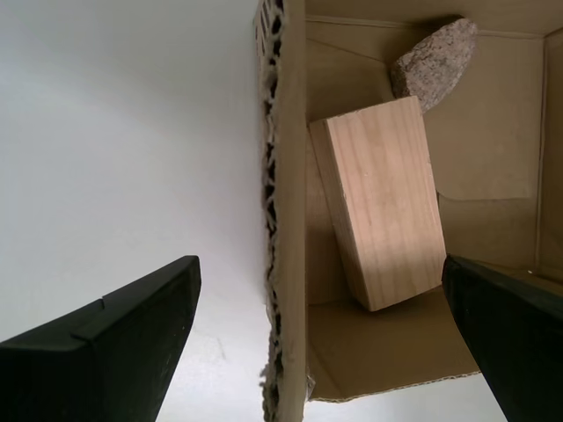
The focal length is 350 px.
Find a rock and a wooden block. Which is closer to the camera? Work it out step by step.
Rock: pixel (427, 74), depth ≈ 22.5 cm
Wooden block: pixel (370, 149), depth ≈ 19.9 cm
Comparison: 19.9 < 22.5
Closer to the camera: wooden block
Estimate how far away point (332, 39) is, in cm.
23.0
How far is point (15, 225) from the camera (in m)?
0.203
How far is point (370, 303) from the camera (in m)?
0.213
